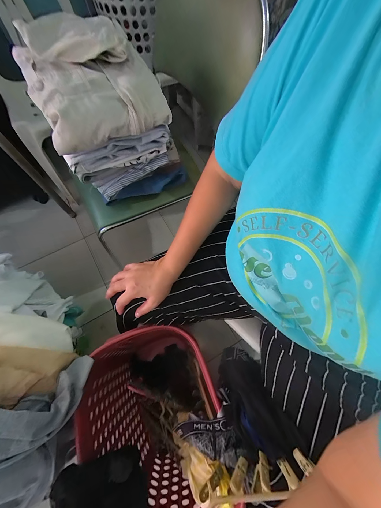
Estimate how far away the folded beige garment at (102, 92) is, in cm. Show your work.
Opposite edges: (49, 14), (103, 146)
True size ≈ 26.5 cm
Size in the image = √((103 - 49)² + (146 - 14)²) = 143 px
Focal length ≈ 200 px
Distance = focal length × true size / size in the image = 200 × 26.5 / 143 = 37.1 cm
